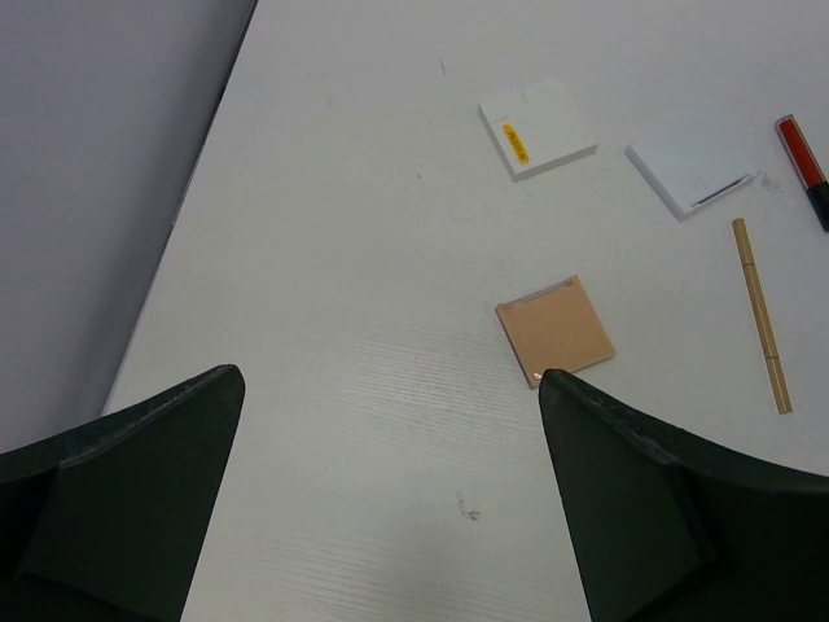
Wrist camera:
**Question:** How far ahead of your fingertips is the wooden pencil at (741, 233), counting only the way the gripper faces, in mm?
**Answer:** About 220 millimetres.

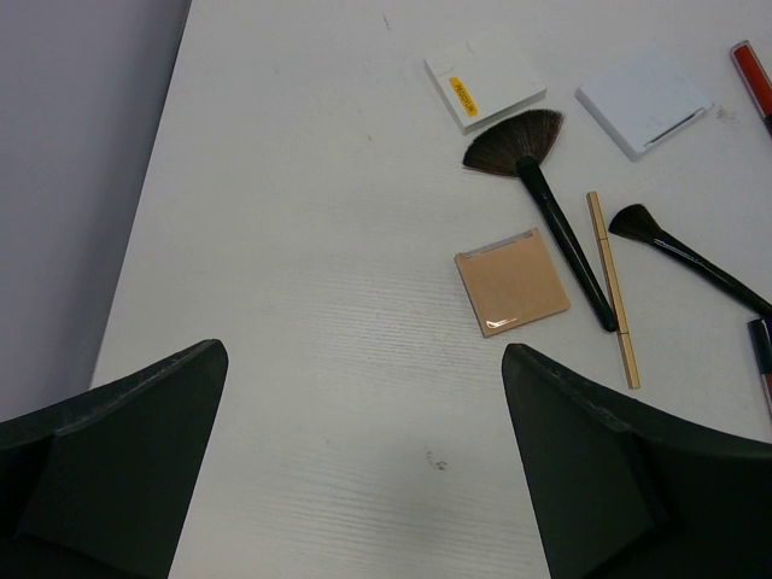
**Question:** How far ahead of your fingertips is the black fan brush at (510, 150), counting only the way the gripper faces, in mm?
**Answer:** About 247 millimetres.

